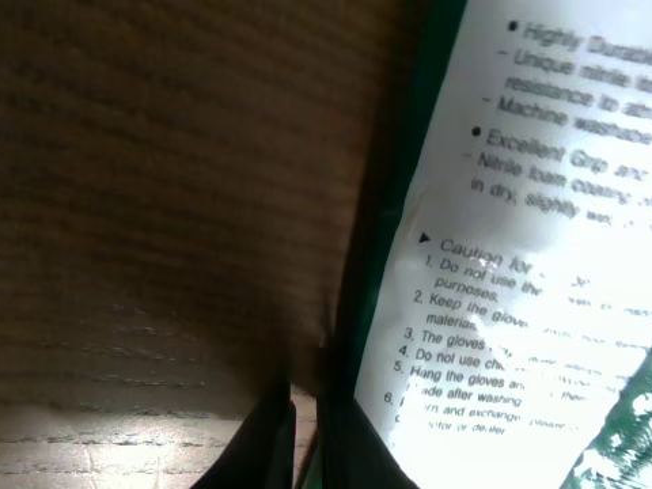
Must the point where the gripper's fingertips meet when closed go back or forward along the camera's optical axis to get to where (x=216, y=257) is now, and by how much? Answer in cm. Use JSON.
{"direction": "back", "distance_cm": 1.7}

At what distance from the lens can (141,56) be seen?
62 millimetres

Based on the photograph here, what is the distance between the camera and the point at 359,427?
0.070 meters

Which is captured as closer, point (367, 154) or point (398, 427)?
point (367, 154)

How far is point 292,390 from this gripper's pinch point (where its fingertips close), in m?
0.003

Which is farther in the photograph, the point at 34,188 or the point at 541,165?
the point at 541,165

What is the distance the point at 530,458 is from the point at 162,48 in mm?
130

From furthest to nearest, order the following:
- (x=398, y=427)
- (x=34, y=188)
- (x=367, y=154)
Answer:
(x=398, y=427)
(x=367, y=154)
(x=34, y=188)

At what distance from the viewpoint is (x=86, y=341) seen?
0.074m

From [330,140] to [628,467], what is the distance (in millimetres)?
133

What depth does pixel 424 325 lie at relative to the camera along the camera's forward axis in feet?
0.310

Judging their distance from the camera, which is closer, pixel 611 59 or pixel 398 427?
pixel 611 59

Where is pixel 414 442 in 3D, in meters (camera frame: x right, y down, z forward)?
(0.021, 0.048, 0.107)

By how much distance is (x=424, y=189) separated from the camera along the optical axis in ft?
0.281

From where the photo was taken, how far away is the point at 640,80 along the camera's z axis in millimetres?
80

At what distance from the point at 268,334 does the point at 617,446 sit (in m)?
0.108

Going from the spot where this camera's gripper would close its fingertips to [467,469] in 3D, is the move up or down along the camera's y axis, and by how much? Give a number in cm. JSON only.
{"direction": "down", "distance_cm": 2.5}

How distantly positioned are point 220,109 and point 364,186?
3.1cm

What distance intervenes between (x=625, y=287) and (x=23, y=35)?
119 mm

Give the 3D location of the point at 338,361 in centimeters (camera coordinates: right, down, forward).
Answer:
(0.3, 2.6, 10.0)

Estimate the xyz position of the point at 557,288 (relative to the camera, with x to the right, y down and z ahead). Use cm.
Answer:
(4.9, 0.9, 9.6)

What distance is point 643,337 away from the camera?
107 mm

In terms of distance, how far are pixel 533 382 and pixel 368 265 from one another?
0.051 m

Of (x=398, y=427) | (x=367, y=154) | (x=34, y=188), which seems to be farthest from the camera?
(x=398, y=427)

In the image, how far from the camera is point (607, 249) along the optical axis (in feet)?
0.307

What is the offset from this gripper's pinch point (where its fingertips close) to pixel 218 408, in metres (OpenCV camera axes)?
(-0.016, 0.000, -0.005)

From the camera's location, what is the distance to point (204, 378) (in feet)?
0.282
